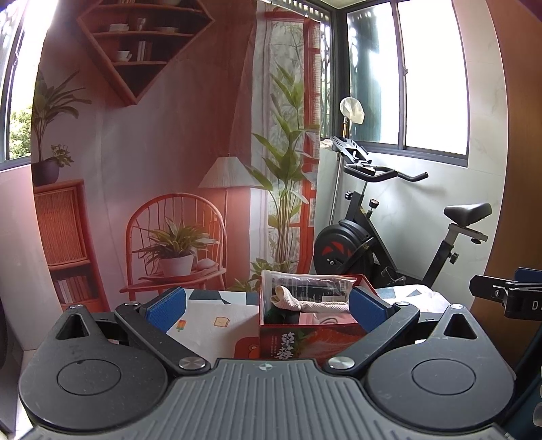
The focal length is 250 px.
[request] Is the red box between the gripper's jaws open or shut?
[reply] Open
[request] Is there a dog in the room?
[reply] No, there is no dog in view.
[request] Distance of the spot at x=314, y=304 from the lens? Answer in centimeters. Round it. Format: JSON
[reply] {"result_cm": 59}
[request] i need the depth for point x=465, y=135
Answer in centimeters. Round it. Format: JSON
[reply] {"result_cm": 107}
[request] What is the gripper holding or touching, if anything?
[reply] The gripper does not appear to be holding anything; its jaws are apart with a red box beyond them.
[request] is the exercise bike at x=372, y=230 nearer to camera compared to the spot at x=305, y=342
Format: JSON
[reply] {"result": false}
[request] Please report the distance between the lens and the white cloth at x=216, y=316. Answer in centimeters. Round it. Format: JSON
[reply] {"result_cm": 71}
